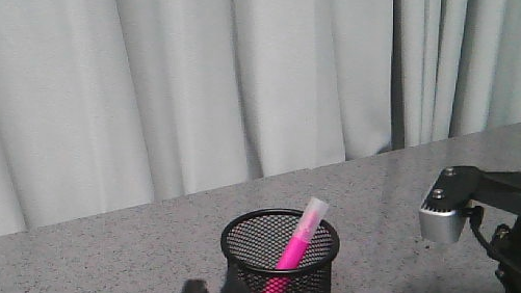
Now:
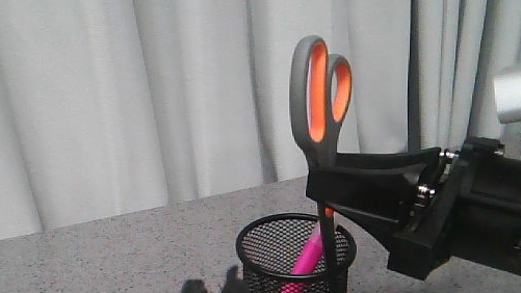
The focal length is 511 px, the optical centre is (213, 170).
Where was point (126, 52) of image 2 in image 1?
[109, 49]
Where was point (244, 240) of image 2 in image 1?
[229, 236]
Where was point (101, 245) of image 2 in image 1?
[86, 244]
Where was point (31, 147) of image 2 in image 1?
[14, 145]
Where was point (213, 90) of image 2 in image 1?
[198, 87]
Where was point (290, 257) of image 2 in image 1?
[275, 252]
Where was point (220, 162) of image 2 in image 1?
[206, 159]
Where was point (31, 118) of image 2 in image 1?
[14, 117]
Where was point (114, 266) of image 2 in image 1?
[100, 264]
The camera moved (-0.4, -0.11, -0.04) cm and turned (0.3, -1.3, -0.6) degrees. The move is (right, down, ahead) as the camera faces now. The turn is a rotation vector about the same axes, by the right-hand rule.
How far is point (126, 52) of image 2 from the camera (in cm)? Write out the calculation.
In image 1: (109, 49)
Lens distortion: small
With the camera's turn undone = (109, 49) rotated by (-0.3, 1.3, 0.6) degrees = (122, 51)
Disparity in x = 122 − 126 = -4 px, too small to triangulate
Depth ≈ 56.3 cm
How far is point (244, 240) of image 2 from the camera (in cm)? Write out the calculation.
In image 1: (229, 236)
Lens distortion: small
With the camera's turn undone = (229, 236) rotated by (-0.3, 1.3, 0.6) degrees = (240, 239)
Disparity in x = 240 − 244 = -4 px, too small to triangulate
Depth ≈ 40.6 cm
